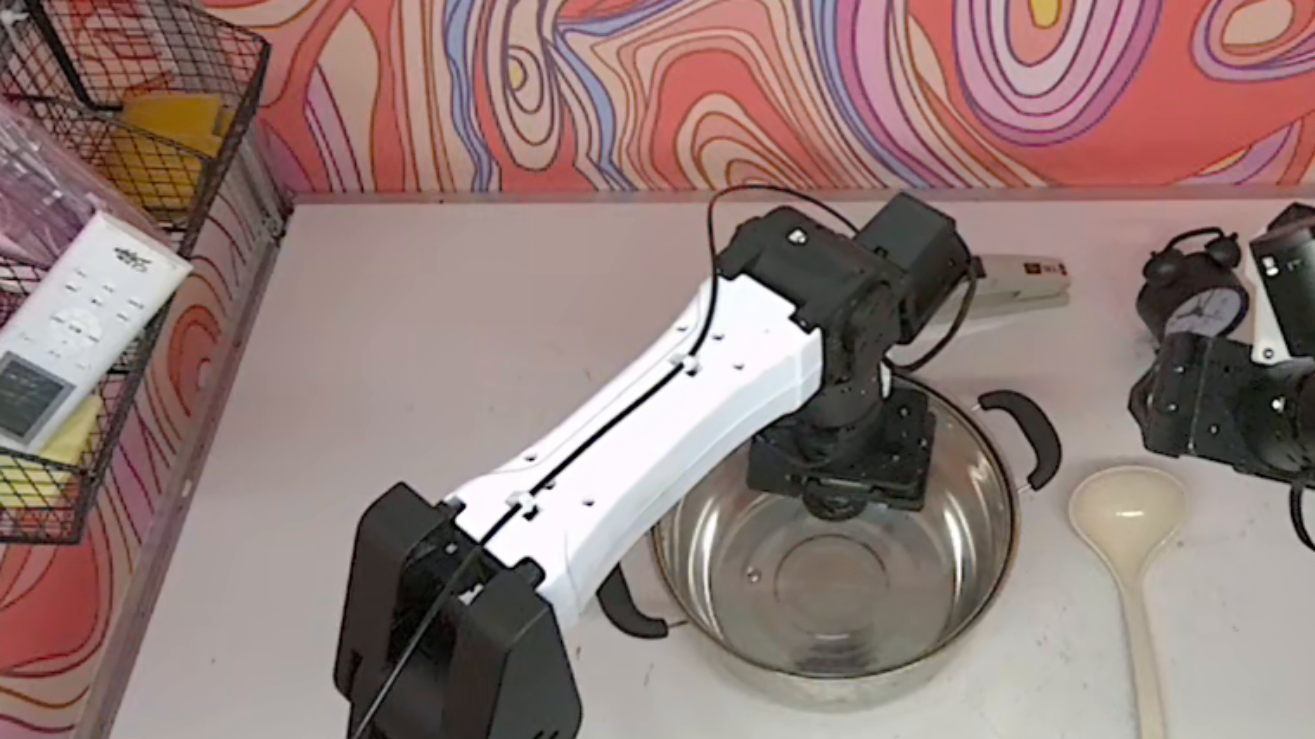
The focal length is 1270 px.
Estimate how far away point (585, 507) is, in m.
0.52
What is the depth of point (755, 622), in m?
0.95
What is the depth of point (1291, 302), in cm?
57.7
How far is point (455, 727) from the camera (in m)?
0.50
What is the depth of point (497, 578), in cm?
49.1
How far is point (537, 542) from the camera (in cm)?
50.6
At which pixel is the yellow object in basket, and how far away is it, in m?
(160, 149), 0.790 m
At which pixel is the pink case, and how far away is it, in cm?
(9, 167), 73.4 cm
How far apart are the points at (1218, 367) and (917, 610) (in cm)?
37.8
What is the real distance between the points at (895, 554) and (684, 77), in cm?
47.5
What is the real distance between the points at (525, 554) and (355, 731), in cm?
12.6
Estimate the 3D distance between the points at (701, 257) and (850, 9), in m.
0.57
